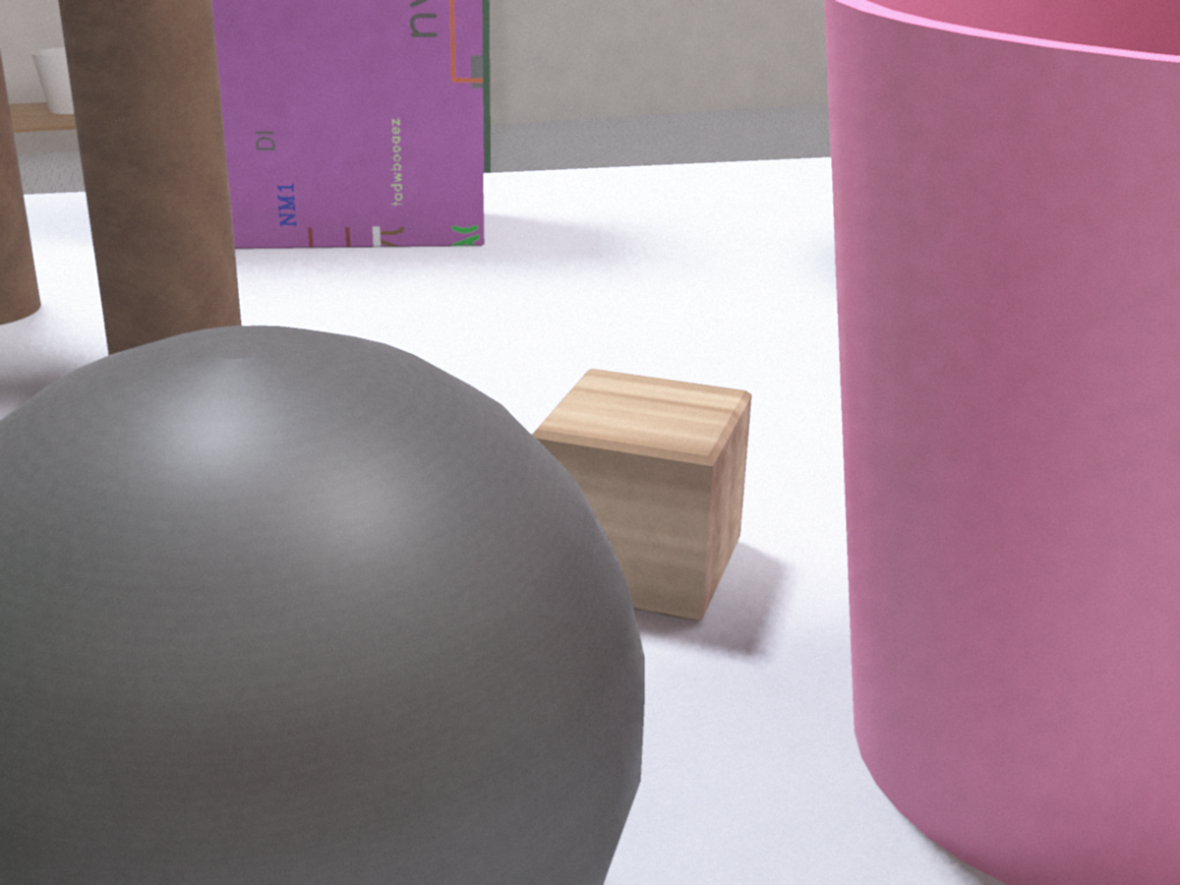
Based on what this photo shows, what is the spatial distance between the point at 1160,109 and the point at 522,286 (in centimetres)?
23.7

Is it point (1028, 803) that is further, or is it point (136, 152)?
point (136, 152)

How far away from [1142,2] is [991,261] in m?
0.074

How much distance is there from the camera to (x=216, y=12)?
32.4cm

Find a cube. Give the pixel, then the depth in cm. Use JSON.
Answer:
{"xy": [658, 478], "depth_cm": 18.4}

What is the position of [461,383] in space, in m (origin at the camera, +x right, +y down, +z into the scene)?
(-0.011, -0.005, 0.115)

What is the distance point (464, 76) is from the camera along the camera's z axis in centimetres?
33.8

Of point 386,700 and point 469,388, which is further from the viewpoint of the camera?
point 469,388

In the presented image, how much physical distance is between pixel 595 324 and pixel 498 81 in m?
3.227

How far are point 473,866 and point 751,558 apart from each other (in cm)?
12.2

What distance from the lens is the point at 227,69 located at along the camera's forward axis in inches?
12.99

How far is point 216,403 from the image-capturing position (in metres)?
0.097

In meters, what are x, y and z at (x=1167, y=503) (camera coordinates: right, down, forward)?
(0.050, 0.005, 0.115)

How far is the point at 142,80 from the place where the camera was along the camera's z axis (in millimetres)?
226

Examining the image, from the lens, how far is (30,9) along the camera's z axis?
2914 millimetres

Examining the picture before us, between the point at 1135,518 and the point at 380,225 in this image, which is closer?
the point at 1135,518

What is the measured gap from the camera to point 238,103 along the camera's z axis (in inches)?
13.14

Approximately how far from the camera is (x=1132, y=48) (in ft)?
0.550
